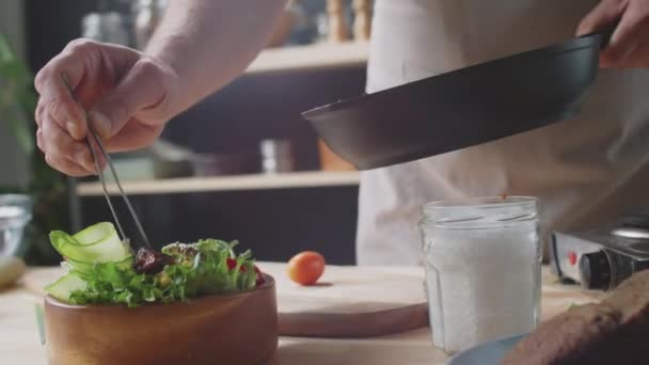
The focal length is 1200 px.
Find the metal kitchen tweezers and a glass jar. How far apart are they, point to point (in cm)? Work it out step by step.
Metal kitchen tweezers: pixel (111, 169), depth ≈ 96.7 cm
Glass jar: pixel (481, 269), depth ≈ 89.9 cm
Gap across the image ≈ 29.9 cm
Depth gap = 96.7 − 89.9 = 6.8 cm
Distance = √(gap across the image² + depth gap²) = √(29.9² + 6.8²) = 30.7 cm
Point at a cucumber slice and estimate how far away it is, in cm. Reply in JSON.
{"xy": [92, 244], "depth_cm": 89.3}
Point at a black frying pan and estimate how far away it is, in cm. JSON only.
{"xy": [462, 106], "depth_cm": 85.0}
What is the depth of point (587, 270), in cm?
102.9
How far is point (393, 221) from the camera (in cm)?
138.9
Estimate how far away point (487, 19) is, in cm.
126.8
